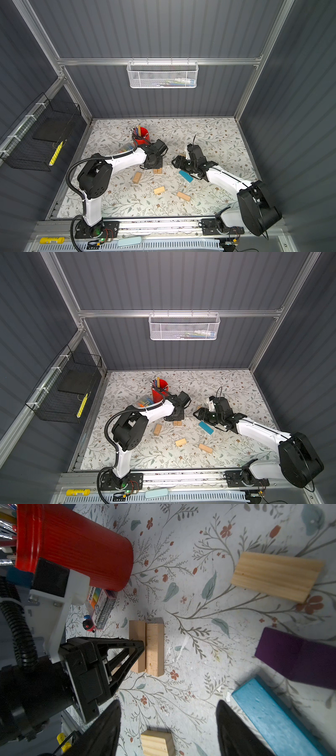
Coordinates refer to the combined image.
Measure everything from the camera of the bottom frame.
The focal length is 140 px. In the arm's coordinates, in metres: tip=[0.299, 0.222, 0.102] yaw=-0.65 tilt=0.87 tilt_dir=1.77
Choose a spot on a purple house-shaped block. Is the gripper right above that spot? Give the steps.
Purple house-shaped block: at (303, 658)
Spot straight below the gripper: (220, 677)
Gap right in the image ~ 0.070 m
Gap up in the image ~ 0.030 m
Image right, in the arm's axes = (cos(yaw), sin(yaw)) = (cos(-0.65), sin(-0.65)) = (0.796, -0.605)
Image up, in the arm's axes = (-sin(yaw), cos(yaw)) = (0.605, 0.796)
Move = gap right * image right + gap up * image up = 0.070 * (0.796, -0.605) + 0.030 * (0.605, 0.796) = (0.074, -0.018) m
Goal = tip + move = (0.299, 0.222) + (0.074, -0.018) = (0.373, 0.204) m
Length of the move = sqrt(0.074**2 + (-0.018)**2) = 0.076 m
Lined up (within 0.02 m)? 0.076 >= 0.02, so no
